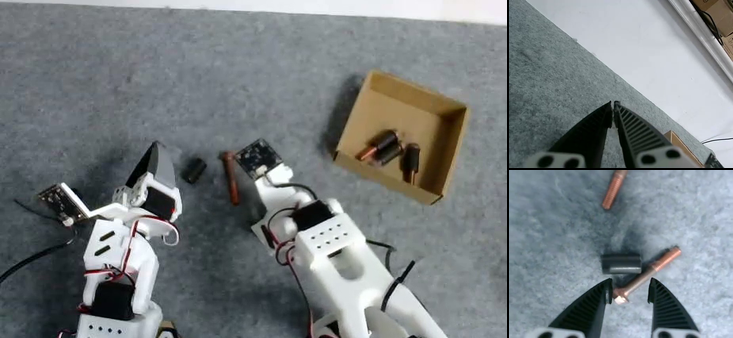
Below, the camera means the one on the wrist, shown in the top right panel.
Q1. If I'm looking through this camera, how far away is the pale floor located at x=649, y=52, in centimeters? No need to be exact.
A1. 44 cm

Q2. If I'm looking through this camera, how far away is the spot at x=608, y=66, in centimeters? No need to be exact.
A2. 47 cm

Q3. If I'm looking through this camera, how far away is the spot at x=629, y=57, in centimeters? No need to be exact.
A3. 45 cm

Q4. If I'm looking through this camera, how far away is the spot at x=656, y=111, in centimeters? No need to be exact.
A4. 52 cm

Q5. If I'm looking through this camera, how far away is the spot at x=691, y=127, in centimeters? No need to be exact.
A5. 62 cm

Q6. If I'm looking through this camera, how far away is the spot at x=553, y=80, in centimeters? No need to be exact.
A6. 27 cm

